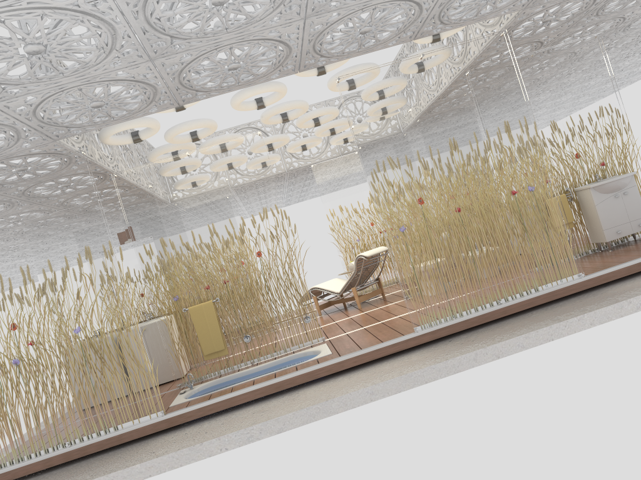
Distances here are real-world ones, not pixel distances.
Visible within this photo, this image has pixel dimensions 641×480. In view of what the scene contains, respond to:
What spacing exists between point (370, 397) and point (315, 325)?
6.53 ft

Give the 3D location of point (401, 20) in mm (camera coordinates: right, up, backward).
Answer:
(725, 1968, -4966)

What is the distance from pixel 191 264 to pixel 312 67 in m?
2.63

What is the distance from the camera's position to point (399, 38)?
5.43 m

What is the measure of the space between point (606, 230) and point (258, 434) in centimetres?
469

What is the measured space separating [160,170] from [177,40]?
267cm

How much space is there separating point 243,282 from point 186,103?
2.18 meters

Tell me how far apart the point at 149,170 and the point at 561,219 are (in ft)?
14.9

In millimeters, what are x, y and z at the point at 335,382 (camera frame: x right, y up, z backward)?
(136, -1318, -5116)

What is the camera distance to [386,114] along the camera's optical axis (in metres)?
5.43

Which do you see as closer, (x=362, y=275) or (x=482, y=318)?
(x=482, y=318)

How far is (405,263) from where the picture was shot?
539 cm

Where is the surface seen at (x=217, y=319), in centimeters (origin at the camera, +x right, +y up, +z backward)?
(-119, -91, -640)

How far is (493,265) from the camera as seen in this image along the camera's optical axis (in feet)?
17.9

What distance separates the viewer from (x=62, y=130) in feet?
16.9

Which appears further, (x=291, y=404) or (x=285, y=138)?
(x=285, y=138)

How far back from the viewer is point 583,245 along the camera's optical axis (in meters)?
6.84

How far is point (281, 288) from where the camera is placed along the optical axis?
21.4 ft

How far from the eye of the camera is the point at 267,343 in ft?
21.3

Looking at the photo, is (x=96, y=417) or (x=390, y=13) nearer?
(x=96, y=417)

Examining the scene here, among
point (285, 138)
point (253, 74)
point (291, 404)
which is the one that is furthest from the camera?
point (285, 138)

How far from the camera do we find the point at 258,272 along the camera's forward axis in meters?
6.52

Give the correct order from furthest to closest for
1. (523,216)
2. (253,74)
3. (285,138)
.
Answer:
(285,138) > (523,216) > (253,74)
